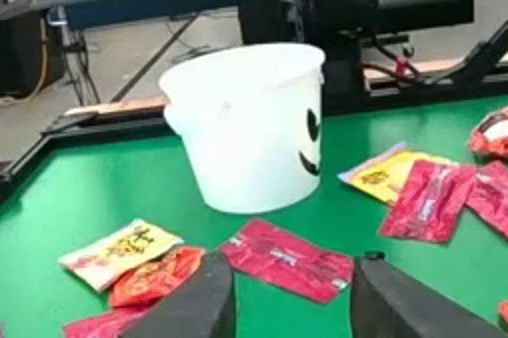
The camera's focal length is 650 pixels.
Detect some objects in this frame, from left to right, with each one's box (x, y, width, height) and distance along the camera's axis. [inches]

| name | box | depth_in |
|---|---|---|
| yellow snack packet | [58, 218, 124, 74] | 20.2 |
| red snack packet | [110, 246, 94, 62] | 18.1 |
| white plastic bucket | [160, 44, 164, 170] | 20.1 |
| red snack packet | [220, 220, 134, 84] | 19.6 |
| yellow snack packet | [338, 142, 114, 62] | 22.5 |
| red snack packet | [380, 160, 96, 82] | 20.6 |

